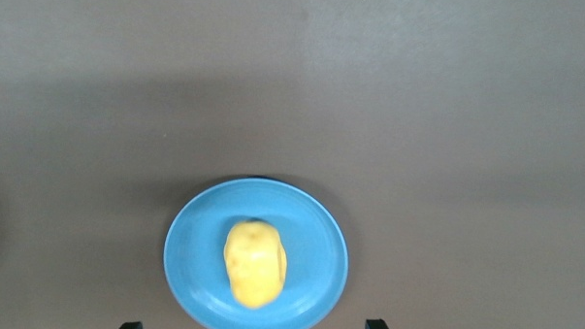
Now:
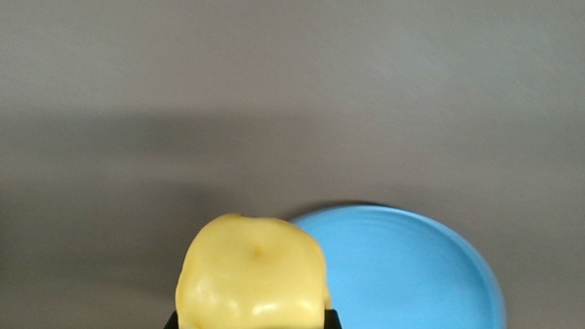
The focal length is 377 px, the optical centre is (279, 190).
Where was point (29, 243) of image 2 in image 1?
[22, 207]
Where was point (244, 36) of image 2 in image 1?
[162, 57]
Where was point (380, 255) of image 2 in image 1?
[268, 206]
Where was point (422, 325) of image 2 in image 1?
[301, 253]
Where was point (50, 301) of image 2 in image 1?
[42, 249]
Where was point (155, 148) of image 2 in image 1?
[107, 137]
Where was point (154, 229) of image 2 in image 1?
[112, 194]
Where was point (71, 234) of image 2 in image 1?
[52, 200]
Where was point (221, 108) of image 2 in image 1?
[150, 107]
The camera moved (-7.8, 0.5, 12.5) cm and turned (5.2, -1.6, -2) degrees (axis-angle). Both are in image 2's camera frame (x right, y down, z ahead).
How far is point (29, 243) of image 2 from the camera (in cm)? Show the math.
In image 1: (22, 207)
Lens distortion: small
With the camera's turn undone = (22, 207) rotated by (-5.2, 1.6, 2) degrees = (34, 232)
Parallax in y = 232 − 243 = -11 px
Pixels from centre = 232 − 190 = 42 px
Depth = (focal length × move down − pixels from centre × move ahead) ÷ parallax = (377 × 0.5 − 42 × 12.5) ÷ (-11) = (188.5 − 525) ÷ (-11) = -336.5 ÷ (-11) = 30.6 cm
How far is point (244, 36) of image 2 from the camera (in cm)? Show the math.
In image 1: (162, 57)
Lens distortion: small
With the camera's turn undone = (162, 57) rotated by (-5.2, 1.6, 2) degrees = (180, 92)
Parallax in x = 180 − 244 = -64 px
Pixels from centre = 180 − 279 = -99 px
Depth = (focal length × move right − pixels from centre × move ahead) ÷ parallax = (377 × (-7.8) − (-99) × 12.5) ÷ (-64) = (-2940.6 − (-1237.5)) ÷ (-64) = -1703.1 ÷ (-64) = 26.6 cm
